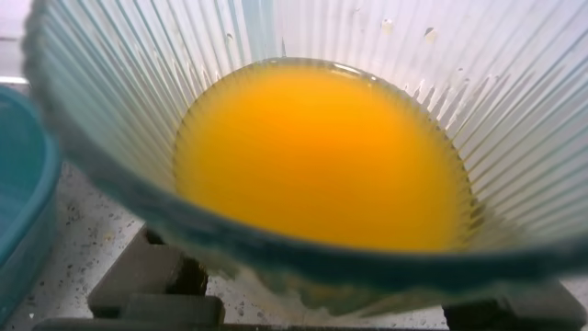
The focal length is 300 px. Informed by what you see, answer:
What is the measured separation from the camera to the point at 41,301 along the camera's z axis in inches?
6.65

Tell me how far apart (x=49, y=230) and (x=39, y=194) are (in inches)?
2.08

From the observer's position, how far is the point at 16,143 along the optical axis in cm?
16.8

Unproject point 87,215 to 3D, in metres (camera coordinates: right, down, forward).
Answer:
(-0.140, 0.032, 0.202)

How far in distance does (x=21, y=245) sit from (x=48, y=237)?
57 millimetres

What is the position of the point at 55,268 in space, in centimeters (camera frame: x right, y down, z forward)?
(-14.4, 6.1, 18.0)

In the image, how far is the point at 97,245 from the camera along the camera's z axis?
7.59 inches

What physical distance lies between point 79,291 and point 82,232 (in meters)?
0.039

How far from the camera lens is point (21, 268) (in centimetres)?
14.0

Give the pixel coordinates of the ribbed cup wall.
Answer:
[514,83]

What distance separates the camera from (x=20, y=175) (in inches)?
7.16

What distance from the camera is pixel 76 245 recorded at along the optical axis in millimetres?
190

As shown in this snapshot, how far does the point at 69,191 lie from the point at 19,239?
108 mm

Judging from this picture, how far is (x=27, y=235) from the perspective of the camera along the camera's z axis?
11.8 cm

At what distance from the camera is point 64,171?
217mm
